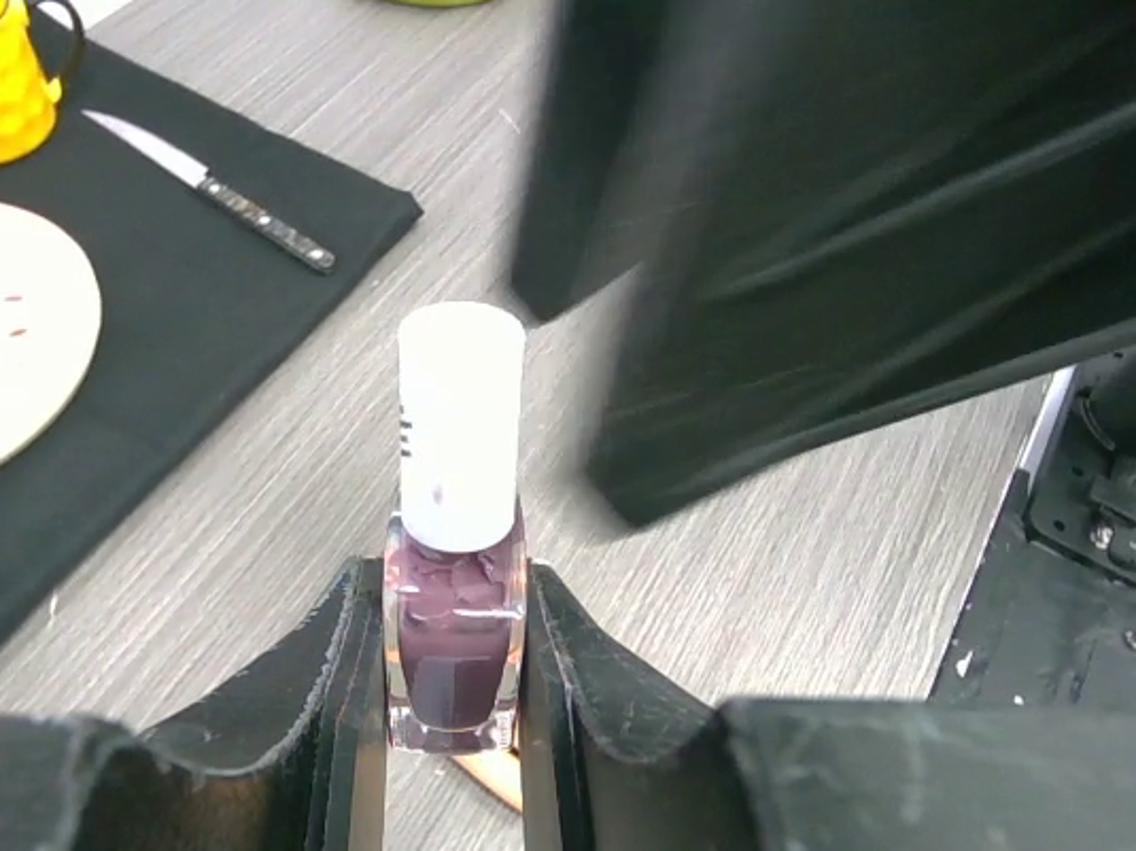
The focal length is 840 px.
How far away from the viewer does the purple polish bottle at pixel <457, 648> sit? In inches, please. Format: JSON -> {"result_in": 4.5}
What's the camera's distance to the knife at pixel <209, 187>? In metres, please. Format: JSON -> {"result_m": 0.523}
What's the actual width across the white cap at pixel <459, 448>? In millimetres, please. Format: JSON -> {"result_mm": 15}
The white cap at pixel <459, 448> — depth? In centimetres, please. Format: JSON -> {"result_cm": 10.3}
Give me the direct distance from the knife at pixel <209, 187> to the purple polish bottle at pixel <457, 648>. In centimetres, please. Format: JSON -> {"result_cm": 48.6}
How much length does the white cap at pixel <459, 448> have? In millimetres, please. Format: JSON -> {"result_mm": 33}
